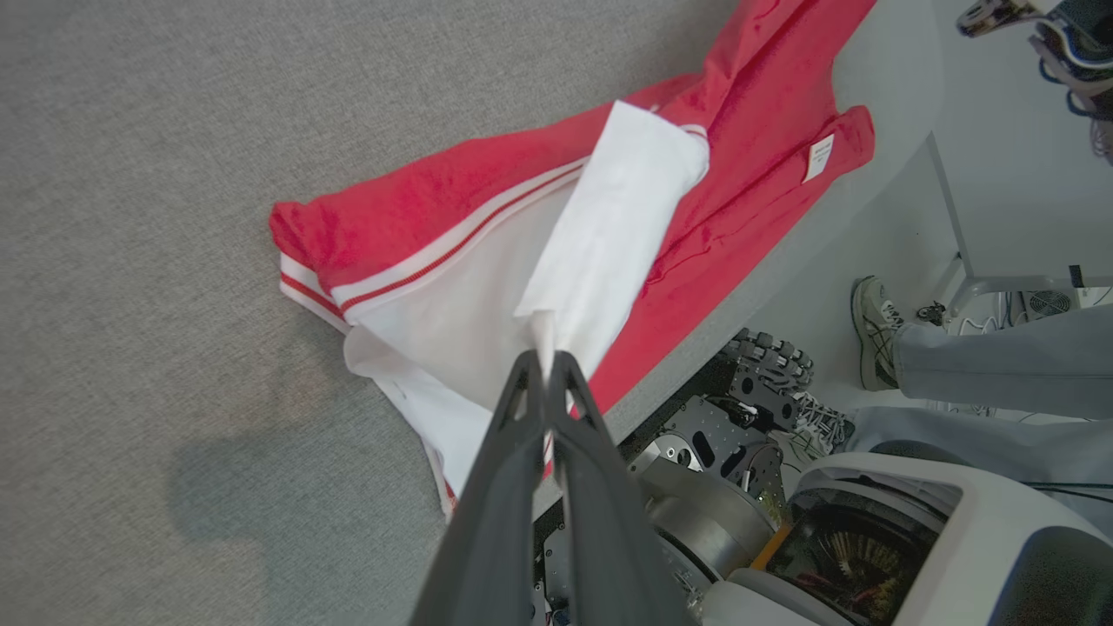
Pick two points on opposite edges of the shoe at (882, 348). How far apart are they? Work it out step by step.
True size ≈ 27.8 cm
Edge pixels: (872, 276), (888, 388)
Size in pixels = sqrt((888 - 872)^2 + (388 - 276)^2) = 113 px
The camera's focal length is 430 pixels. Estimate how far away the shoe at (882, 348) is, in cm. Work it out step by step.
Depth = focal length * true size / size in pixels = 430 * 27.8 / 113 = 105.8 cm
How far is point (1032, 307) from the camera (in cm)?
158.8
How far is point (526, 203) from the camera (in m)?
0.207
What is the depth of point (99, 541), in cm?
15.1
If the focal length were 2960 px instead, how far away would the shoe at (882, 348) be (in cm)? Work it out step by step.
Depth = focal length * true size / size in pixels = 2960 * 27.8 / 113 = 728.2 cm
